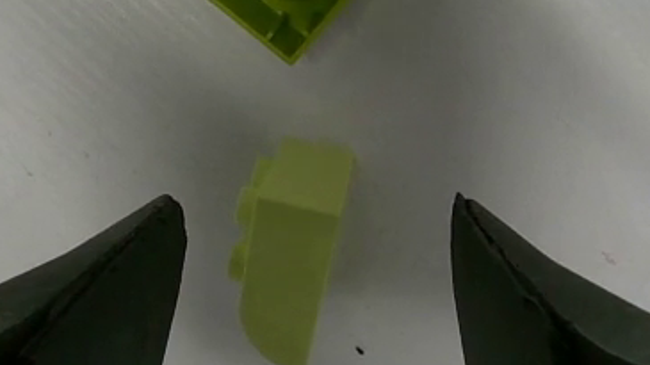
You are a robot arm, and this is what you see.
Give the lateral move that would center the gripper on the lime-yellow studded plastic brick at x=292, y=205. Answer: Should be 0.5 cm left.
